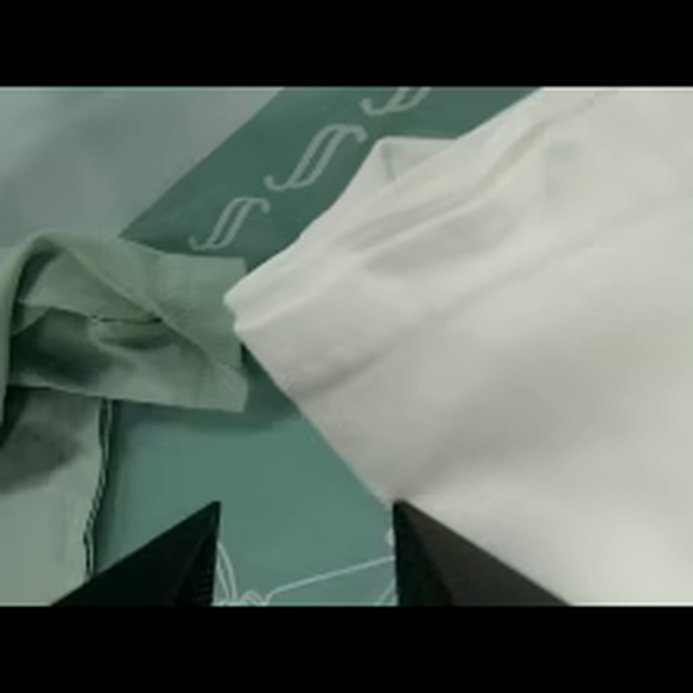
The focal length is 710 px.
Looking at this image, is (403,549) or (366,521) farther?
(366,521)

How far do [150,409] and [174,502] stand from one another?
1.60 inches

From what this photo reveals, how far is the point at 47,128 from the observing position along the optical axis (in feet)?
0.844

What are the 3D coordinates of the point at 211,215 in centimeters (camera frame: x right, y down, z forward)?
(-3.0, -5.7, 23.8)

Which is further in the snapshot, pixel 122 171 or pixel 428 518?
pixel 122 171

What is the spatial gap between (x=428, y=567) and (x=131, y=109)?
0.578 feet

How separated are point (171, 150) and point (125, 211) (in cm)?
3.2

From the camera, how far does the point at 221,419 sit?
26.4 cm

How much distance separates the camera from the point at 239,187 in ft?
0.753

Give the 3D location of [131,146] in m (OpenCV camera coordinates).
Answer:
(-0.058, -0.082, 0.243)

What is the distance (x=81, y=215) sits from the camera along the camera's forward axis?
0.870ft

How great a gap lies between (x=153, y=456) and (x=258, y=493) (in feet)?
0.167

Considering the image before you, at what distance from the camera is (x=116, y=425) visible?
0.294 m

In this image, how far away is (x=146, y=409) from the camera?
0.283 meters

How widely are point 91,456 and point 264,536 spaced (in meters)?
0.086

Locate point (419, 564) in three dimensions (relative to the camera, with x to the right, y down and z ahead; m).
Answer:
(0.028, 0.042, 0.167)

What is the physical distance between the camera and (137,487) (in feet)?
0.984

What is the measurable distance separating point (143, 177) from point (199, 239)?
0.095 ft

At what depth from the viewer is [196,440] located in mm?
275

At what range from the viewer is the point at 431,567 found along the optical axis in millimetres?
157
